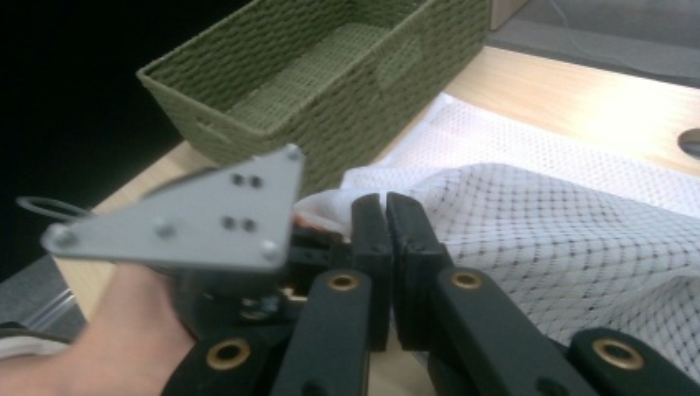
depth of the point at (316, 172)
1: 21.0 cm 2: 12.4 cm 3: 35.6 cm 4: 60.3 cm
3: 35.6 cm
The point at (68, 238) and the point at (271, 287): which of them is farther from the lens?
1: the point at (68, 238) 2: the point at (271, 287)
2: the point at (271, 287)
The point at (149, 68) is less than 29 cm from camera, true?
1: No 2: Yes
1: No
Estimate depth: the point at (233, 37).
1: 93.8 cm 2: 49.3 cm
2: 49.3 cm
